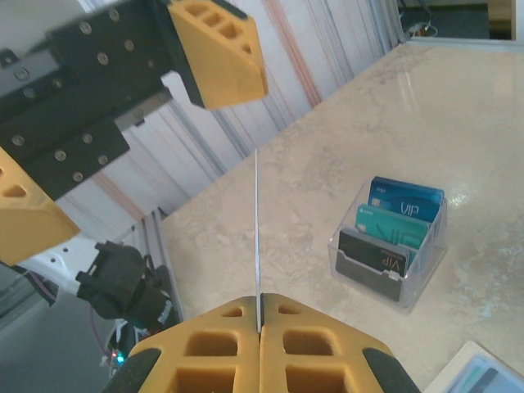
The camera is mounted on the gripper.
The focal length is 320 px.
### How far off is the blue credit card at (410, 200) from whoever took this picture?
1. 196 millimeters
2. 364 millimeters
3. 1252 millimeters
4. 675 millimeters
2.

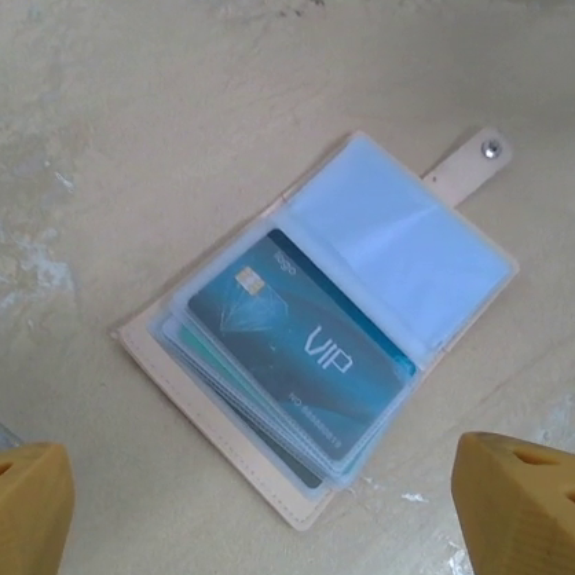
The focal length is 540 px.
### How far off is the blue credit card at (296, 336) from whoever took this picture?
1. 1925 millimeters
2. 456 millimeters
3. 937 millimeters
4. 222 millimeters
4.

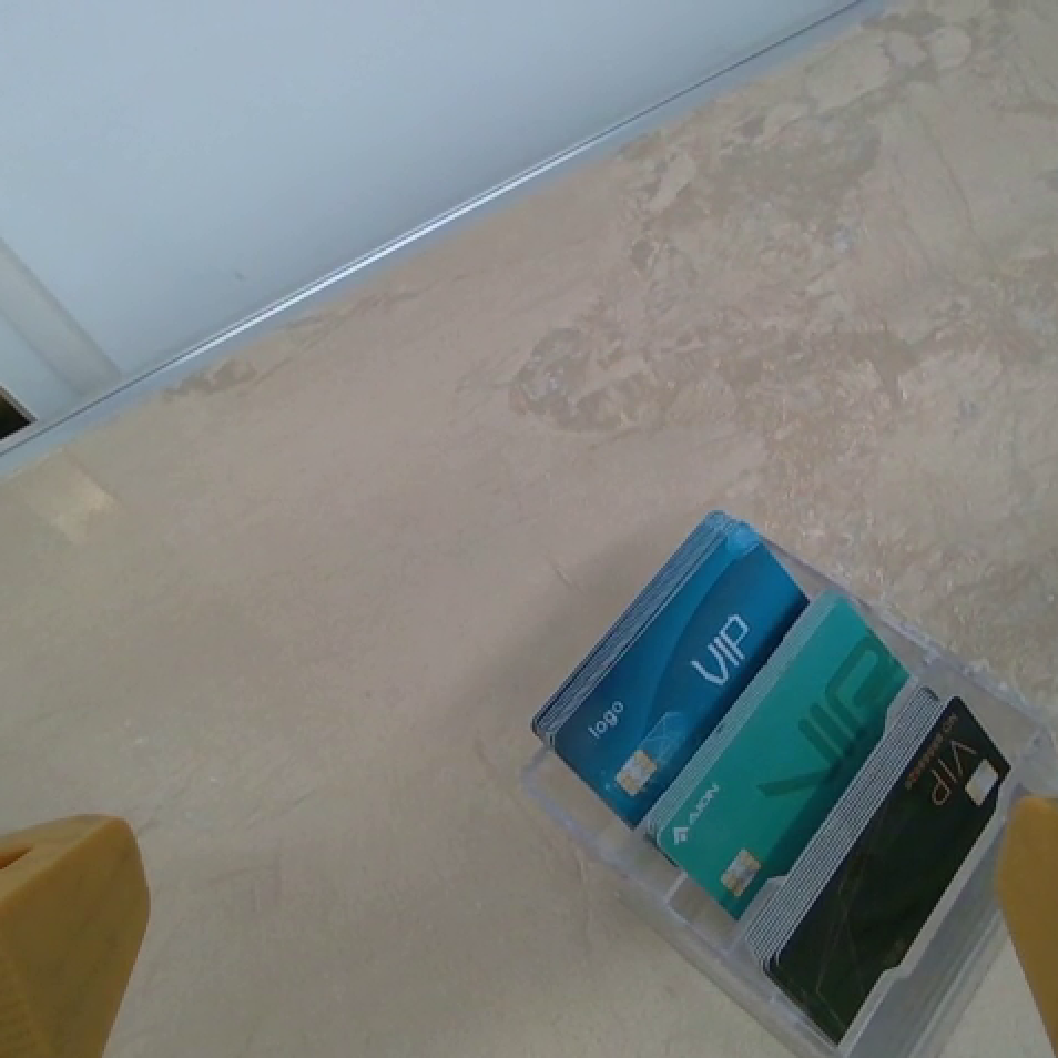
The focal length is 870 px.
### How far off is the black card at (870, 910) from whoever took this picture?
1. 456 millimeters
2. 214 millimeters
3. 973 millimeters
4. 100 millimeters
2.

